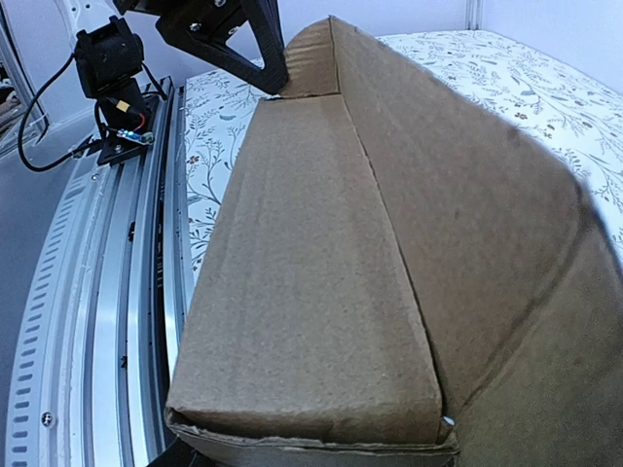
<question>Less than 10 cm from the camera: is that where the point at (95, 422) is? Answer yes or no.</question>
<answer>no</answer>
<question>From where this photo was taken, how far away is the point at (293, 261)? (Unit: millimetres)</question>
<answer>77 mm</answer>
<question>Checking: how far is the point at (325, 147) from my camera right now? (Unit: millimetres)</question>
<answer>123 mm</answer>
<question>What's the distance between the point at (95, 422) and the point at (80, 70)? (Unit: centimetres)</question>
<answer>37.8 cm</answer>
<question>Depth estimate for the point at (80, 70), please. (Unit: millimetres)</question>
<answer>301 mm</answer>
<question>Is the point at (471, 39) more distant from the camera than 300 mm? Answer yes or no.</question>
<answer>yes</answer>
